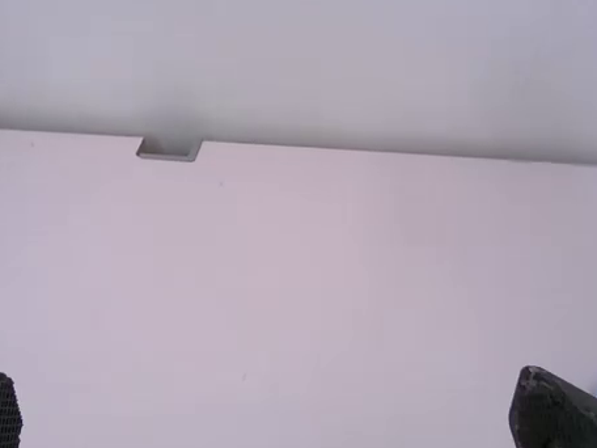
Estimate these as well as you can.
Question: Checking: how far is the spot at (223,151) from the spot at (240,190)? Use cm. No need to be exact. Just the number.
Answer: 6

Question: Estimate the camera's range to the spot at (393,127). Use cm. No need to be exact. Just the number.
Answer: 50

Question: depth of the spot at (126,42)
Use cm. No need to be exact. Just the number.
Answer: 47

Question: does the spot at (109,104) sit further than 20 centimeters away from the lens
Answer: Yes.

